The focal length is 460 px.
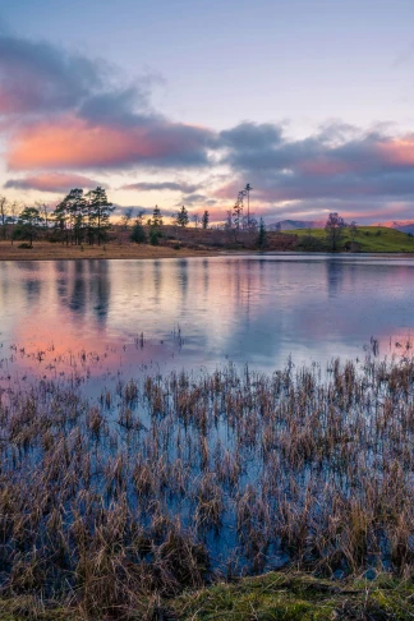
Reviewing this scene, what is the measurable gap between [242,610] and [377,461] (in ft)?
17.4

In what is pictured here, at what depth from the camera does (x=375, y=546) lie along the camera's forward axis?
20.0ft

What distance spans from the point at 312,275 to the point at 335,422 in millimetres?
50334

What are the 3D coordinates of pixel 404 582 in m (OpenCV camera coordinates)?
(2.07, 2.82, 4.88)

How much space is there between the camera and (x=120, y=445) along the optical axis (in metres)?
10.00

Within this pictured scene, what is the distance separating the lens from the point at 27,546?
258 inches

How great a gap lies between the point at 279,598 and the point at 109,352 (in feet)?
51.2

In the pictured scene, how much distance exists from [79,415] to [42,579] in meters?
6.20

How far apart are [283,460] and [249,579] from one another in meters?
4.07

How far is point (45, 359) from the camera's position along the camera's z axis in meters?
17.9

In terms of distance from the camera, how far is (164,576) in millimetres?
5449

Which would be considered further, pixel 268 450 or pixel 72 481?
pixel 268 450

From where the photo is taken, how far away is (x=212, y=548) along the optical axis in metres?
6.50

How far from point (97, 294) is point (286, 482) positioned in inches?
1313

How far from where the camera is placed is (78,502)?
748 centimetres

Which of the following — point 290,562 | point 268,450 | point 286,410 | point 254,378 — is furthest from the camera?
point 254,378

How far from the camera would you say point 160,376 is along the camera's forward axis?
15601 mm

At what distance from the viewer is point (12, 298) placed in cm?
3583

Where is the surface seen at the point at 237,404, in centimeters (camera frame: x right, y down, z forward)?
(82, 244, 1219)

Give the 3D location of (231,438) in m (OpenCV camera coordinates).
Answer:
(0.59, 2.83, 10.40)

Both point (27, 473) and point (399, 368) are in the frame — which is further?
point (399, 368)

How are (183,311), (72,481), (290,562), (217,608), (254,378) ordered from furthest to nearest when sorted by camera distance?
(183,311) > (254,378) > (72,481) > (290,562) > (217,608)

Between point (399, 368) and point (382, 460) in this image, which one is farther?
point (399, 368)
